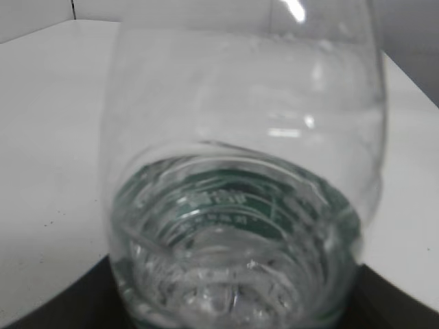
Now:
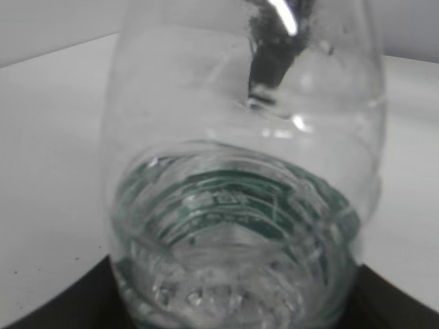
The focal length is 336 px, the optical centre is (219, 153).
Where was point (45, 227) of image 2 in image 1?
out of view
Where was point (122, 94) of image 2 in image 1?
[31, 99]
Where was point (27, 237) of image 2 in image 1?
out of view
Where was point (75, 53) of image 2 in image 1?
out of view
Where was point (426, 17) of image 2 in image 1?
out of view
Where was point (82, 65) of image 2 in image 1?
out of view
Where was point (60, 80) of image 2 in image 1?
out of view
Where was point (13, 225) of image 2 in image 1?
out of view
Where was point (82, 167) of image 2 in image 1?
out of view
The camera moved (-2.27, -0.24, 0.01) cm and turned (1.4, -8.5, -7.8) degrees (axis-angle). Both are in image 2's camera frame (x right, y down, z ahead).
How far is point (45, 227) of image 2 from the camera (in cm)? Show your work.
Match in image 1: out of view, so can't triangulate
Depth by eye ~ 19.8 cm
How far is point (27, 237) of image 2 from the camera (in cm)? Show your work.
Match in image 1: out of view, so can't triangulate
Depth by eye ~ 19.0 cm
